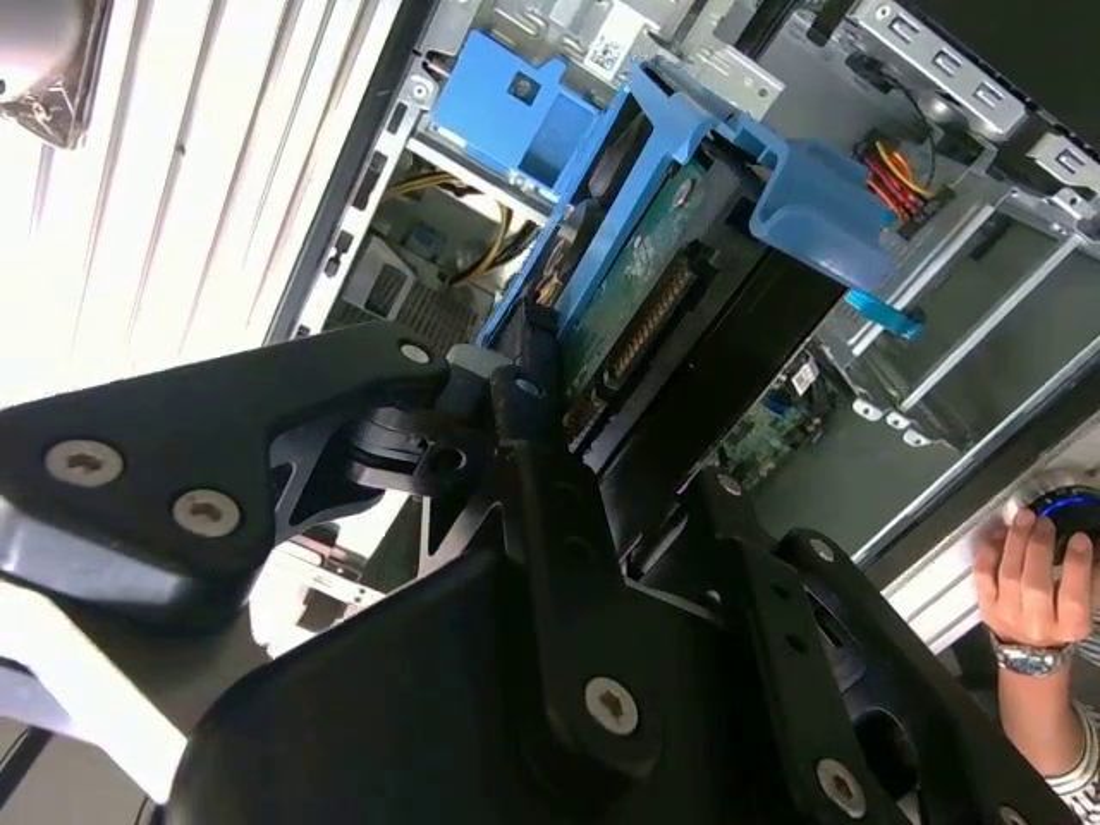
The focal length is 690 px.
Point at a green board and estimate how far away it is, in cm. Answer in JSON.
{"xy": [640, 267], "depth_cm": 12.7}
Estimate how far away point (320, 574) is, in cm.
40.5
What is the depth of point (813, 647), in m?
0.085
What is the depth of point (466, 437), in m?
0.114
